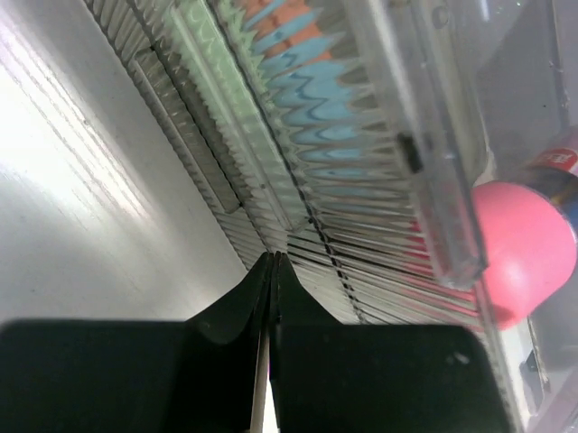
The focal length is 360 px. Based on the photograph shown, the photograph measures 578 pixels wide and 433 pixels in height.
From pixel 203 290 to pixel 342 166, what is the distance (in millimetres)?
139

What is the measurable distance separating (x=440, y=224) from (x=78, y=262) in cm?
16.4

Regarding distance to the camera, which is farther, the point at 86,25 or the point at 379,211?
the point at 86,25

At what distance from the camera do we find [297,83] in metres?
0.091

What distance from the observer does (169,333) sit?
0.034 m

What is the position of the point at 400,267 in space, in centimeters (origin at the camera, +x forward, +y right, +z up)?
(10.6, 3.3, -1.4)

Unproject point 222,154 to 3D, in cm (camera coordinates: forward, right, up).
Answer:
(13.9, -2.6, 2.6)

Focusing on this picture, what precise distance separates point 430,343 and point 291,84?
0.077m

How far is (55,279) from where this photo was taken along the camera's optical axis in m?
0.166

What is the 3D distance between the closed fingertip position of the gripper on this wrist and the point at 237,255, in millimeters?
72

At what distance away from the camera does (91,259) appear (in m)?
0.174

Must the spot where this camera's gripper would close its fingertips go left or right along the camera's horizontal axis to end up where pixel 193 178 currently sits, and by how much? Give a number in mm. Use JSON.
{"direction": "left", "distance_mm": 44}

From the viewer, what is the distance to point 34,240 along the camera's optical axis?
0.524ft

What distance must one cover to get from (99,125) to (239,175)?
82 millimetres

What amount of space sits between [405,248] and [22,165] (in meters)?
0.163

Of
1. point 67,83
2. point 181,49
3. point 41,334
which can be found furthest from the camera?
point 67,83

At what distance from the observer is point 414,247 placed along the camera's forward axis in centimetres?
9.8

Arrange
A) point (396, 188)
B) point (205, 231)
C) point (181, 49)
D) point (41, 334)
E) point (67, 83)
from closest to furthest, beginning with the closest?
point (41, 334) → point (396, 188) → point (181, 49) → point (67, 83) → point (205, 231)

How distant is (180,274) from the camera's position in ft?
0.652

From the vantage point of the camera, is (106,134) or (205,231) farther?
(205,231)

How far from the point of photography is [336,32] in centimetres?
7.5

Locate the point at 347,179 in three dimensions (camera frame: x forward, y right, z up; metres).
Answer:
(0.100, 0.016, 0.012)

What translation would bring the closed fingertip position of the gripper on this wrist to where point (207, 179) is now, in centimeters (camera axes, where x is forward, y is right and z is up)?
(0.3, -2.9, 3.5)

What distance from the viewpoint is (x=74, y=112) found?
16.2 cm

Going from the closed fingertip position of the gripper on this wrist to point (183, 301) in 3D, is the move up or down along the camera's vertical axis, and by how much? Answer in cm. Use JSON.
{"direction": "down", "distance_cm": 2.9}

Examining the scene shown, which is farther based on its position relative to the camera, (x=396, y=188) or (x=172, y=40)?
(x=172, y=40)

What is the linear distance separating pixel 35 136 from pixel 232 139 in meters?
0.097
